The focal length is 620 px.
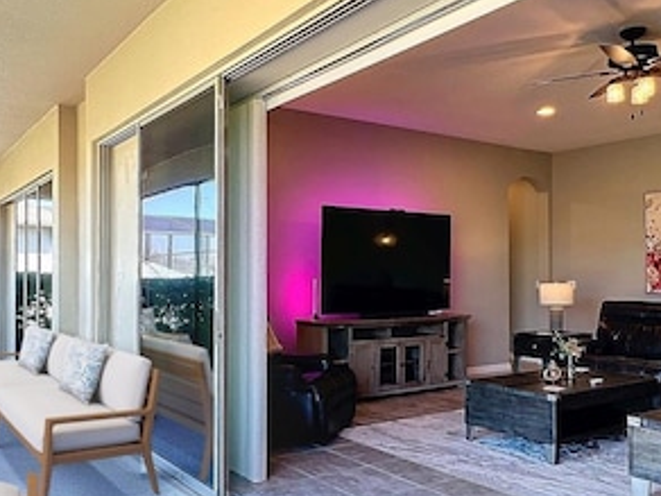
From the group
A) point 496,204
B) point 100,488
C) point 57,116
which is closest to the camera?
point 100,488

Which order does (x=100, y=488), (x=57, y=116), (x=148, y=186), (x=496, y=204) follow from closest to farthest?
(x=100, y=488) → (x=148, y=186) → (x=57, y=116) → (x=496, y=204)

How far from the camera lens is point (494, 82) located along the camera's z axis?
18.0 feet

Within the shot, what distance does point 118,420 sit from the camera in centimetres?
339

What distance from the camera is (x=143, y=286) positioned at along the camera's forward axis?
4.31 m

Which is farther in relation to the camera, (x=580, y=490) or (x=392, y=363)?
(x=392, y=363)

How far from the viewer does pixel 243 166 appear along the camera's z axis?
3854 mm

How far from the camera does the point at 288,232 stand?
6064 millimetres

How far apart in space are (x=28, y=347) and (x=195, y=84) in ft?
9.90

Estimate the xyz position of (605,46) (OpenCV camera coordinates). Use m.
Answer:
(1.78, -1.34, 4.63)

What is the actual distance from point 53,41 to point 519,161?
5893mm

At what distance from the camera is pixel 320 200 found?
6309mm

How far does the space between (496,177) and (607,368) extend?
2807 millimetres

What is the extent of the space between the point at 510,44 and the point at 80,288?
157 inches

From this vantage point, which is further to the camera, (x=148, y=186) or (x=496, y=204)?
(x=496, y=204)

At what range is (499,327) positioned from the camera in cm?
811

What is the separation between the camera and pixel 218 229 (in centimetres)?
344

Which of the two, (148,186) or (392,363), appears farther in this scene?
(392,363)

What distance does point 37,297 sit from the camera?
6.91 metres

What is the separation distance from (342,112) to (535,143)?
9.27 ft

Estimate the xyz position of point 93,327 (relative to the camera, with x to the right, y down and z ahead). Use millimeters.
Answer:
(-1986, 662, 4906)

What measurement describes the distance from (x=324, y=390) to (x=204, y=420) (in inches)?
49.1

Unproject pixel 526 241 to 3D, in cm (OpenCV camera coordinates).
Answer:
(244, -6, 868)
